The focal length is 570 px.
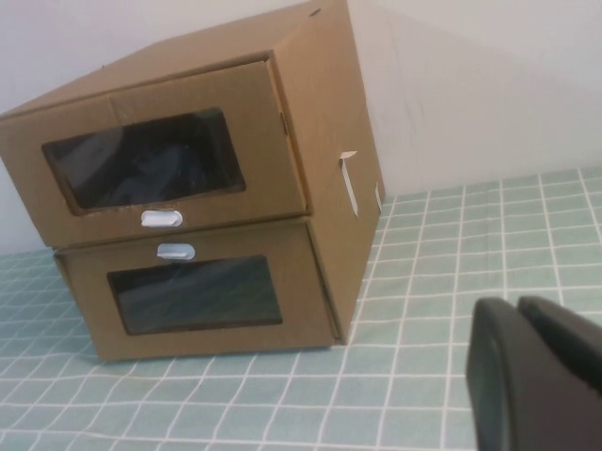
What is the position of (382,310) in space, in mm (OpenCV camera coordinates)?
(90, 80, 578)

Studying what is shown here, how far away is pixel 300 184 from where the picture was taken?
0.479m

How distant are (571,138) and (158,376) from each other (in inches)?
22.74

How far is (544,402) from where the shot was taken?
0.074m

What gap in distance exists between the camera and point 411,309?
566mm

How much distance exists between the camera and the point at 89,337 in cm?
68.9

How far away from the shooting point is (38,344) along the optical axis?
2.319 ft

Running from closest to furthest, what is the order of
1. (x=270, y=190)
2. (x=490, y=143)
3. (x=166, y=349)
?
(x=270, y=190)
(x=166, y=349)
(x=490, y=143)

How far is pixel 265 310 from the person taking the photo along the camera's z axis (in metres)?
0.548

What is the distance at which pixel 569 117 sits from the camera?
0.718 metres

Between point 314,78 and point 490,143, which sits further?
point 490,143

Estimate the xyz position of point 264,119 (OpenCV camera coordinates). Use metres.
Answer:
(-0.023, -0.090, 0.454)

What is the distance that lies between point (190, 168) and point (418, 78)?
387 millimetres

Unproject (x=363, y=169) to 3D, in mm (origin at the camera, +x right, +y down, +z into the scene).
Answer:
(88, -78, 710)

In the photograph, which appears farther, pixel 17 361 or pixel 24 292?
pixel 24 292

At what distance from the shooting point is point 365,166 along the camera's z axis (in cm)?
72.5

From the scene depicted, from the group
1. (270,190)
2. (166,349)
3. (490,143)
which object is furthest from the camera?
(490,143)

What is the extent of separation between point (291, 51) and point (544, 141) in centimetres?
42.1

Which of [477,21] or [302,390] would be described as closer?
[302,390]

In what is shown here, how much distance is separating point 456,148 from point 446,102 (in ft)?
0.216

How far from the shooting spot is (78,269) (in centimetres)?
58.4

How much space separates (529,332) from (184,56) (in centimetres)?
50.9

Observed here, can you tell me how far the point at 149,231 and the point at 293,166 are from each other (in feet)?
0.524
